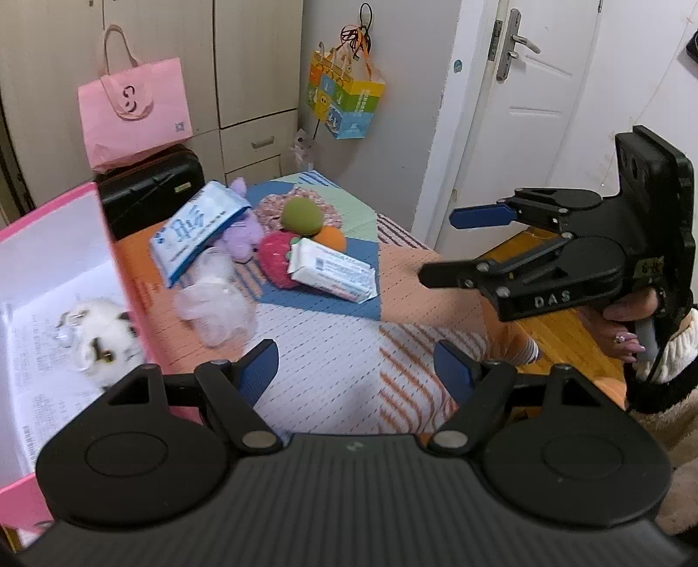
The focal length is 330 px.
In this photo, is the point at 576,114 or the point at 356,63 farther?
the point at 576,114

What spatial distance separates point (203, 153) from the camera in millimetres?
1018

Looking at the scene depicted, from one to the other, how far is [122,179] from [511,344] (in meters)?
0.946

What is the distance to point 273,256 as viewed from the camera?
32.1cm

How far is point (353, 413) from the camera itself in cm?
24.9

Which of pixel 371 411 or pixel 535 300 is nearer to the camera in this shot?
pixel 535 300

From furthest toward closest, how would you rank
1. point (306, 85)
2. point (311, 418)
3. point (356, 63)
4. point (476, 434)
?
point (306, 85), point (356, 63), point (311, 418), point (476, 434)

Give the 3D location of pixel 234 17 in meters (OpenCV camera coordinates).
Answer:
(-0.381, -0.808, 0.760)

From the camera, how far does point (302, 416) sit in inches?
9.54

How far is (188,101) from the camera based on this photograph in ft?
2.803

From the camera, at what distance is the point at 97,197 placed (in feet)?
0.884

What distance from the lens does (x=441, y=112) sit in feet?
2.419

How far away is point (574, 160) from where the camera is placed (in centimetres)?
125.0

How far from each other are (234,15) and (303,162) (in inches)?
25.06

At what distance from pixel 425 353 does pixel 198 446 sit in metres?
0.268

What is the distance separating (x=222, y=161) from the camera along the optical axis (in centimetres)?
109.7

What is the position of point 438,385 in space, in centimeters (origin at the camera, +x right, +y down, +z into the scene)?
(7.7, 10.5, 27.5)

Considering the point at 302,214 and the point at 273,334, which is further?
the point at 302,214

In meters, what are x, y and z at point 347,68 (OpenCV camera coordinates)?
(-0.016, -0.567, 0.796)

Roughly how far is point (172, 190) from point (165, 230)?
55.0cm

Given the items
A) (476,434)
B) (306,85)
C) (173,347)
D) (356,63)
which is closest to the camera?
(476,434)

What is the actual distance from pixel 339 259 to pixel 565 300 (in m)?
0.222

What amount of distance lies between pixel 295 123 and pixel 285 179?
2.801ft
